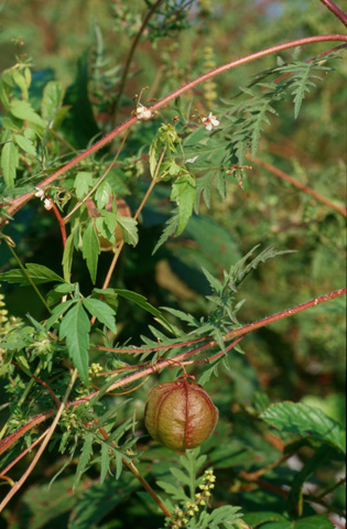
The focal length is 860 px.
How long does the green leaflet near [77, 337] measure from end to end? -> around 3cm
Work out how far the red-tinged seed pod near [180, 414] is from the camera's viewpoint. -> around 37cm
Looking at the red-tinged seed pod near [180, 414], how wide is it? -> around 3cm
What's the distance between the red-tinged seed pod near [180, 414] and the green leaflet near [77, 337]? -> around 6cm
